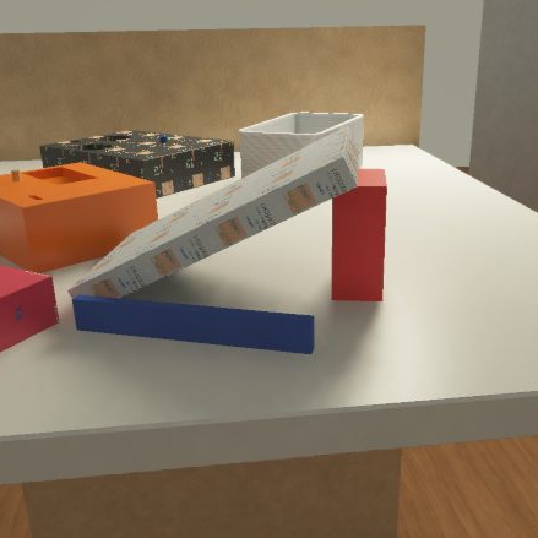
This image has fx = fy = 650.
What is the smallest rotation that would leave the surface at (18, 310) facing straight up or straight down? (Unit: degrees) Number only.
90

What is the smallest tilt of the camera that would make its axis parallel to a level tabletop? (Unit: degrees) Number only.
20

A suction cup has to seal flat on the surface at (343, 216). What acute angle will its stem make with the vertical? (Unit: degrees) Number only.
90

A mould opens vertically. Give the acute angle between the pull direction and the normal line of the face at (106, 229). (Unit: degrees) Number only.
90

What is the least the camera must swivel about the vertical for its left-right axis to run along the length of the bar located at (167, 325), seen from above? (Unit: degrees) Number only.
16

